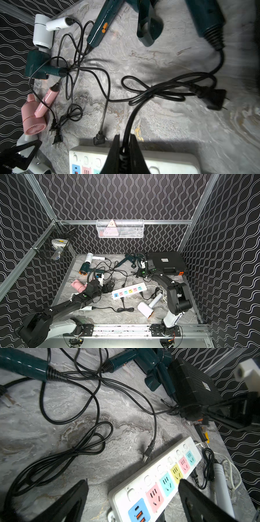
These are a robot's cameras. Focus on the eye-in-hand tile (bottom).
Measured left/right from the fingertips, the white power strip located at 154,483 sits 42 millimetres right.
Relative to the camera, the white power strip located at 154,483 sits at a depth of 195 millimetres.
